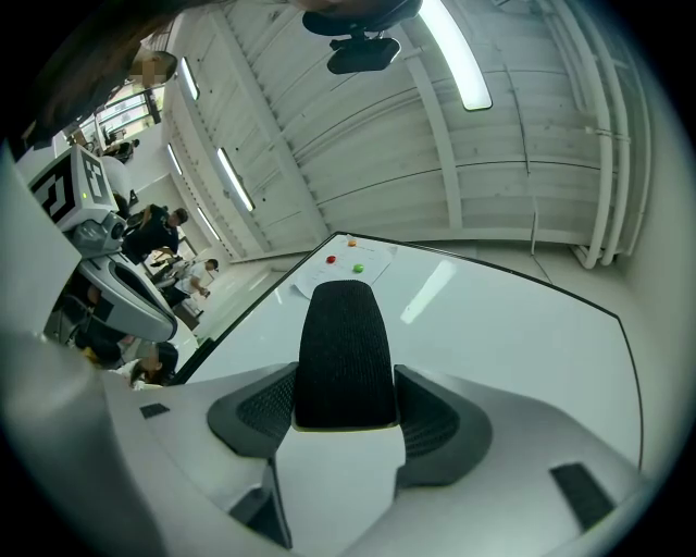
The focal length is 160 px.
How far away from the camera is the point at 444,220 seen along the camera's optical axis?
1.38m

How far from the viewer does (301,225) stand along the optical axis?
8.140ft

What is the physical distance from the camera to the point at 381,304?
36.3cm

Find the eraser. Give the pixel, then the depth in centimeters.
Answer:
[338, 354], 9.6 centimeters

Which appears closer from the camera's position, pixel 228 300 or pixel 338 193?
pixel 338 193

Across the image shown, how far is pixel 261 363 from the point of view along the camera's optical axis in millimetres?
288

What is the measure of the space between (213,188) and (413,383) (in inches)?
202.01

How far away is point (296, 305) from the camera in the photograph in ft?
1.30

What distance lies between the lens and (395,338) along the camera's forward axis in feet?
0.96

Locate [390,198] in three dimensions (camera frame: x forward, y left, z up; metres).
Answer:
(1.535, -0.441, 0.848)

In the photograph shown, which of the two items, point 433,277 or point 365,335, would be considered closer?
point 365,335

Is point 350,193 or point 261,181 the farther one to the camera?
point 261,181

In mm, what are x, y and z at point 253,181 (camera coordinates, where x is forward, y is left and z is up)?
(2332, 1605, 1728)

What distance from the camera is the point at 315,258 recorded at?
1.777 ft

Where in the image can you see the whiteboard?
(491, 337)

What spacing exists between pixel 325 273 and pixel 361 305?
0.36 metres

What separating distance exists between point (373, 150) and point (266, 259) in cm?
332.4

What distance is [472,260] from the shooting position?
0.43 metres

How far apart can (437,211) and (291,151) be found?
1852 millimetres
